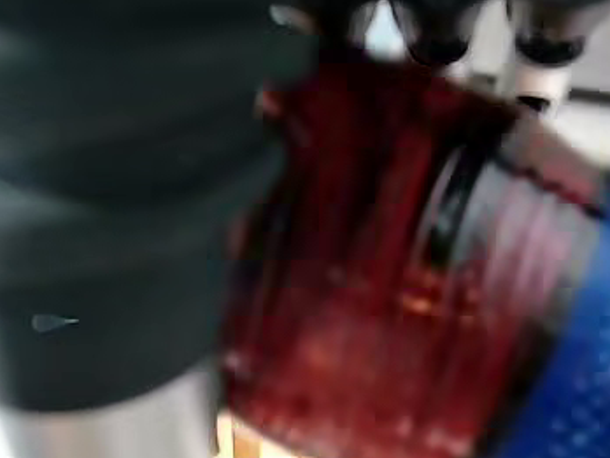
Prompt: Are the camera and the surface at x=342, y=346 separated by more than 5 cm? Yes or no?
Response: yes

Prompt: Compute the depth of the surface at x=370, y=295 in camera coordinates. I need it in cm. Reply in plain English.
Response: The depth of the surface at x=370, y=295 is 7.1 cm.

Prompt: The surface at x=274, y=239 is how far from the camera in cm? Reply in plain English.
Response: Seen from the camera, the surface at x=274, y=239 lies at a depth of 7.4 cm.

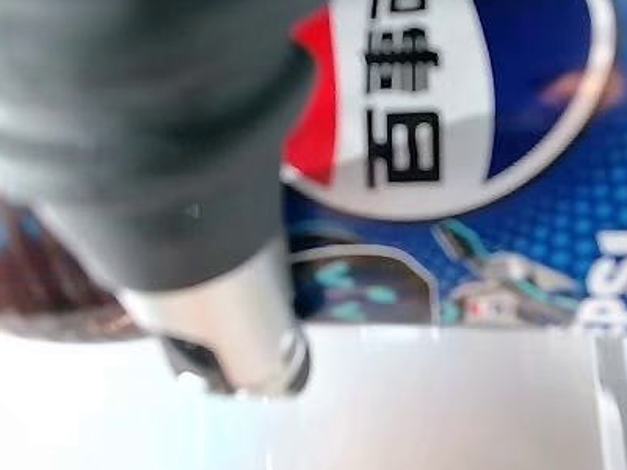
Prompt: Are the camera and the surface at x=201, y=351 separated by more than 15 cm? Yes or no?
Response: no

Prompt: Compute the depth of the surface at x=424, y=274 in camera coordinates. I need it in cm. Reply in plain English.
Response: The depth of the surface at x=424, y=274 is 6.9 cm.

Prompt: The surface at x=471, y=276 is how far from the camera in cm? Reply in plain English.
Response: Seen from the camera, the surface at x=471, y=276 lies at a depth of 6.8 cm.

